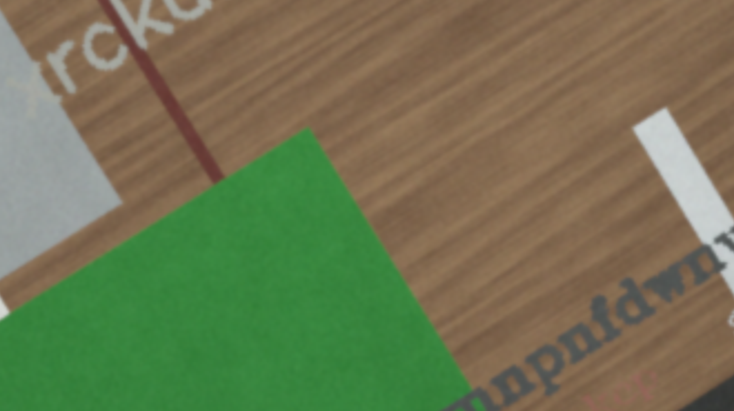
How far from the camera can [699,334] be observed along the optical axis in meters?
0.110

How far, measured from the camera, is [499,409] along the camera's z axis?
10.7 centimetres

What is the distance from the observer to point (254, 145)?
0.104 metres

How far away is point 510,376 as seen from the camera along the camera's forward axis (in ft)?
0.353

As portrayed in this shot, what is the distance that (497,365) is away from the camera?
0.107m

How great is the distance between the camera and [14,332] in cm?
10.2

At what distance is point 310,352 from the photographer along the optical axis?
0.105m
